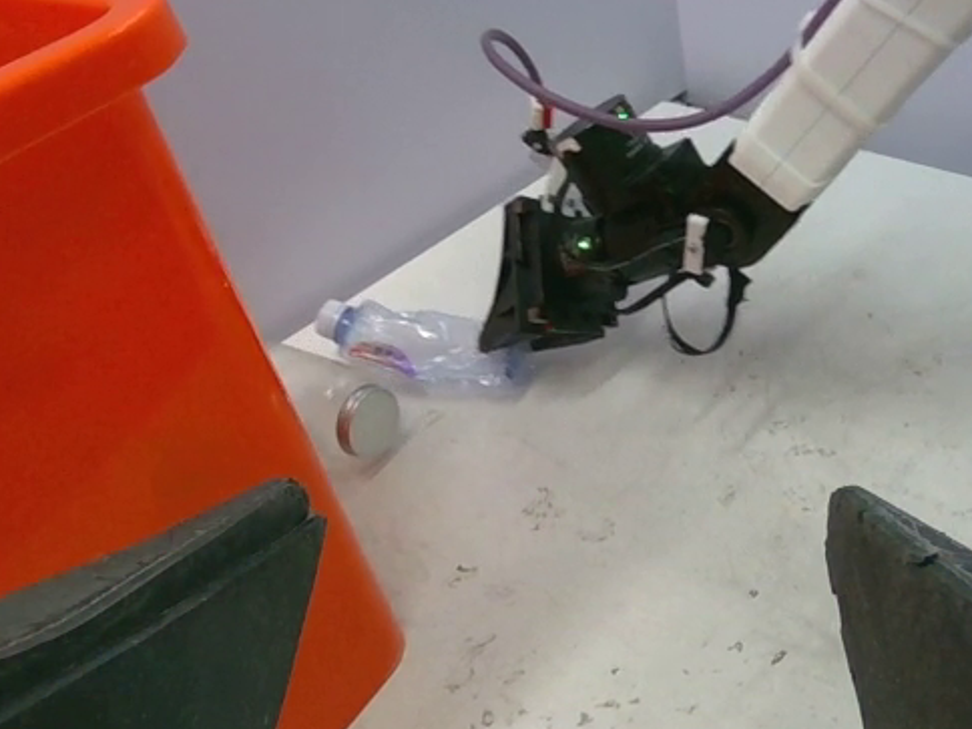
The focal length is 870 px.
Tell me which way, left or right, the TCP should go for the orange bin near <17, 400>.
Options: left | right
left
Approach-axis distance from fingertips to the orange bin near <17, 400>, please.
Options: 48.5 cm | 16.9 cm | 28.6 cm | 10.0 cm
10.0 cm
